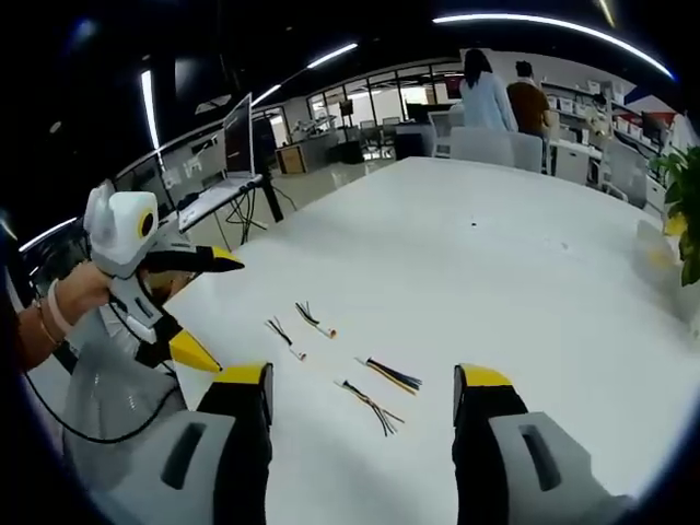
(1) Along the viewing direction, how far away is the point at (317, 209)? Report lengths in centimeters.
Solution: 67.0cm
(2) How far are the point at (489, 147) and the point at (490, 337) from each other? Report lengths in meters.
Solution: 0.937m
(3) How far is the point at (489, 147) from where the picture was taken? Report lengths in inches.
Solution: 31.6in
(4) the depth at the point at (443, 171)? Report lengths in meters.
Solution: 0.777m
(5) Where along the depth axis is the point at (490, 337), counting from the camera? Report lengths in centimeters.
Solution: 23.7cm
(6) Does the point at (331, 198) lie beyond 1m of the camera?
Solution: no
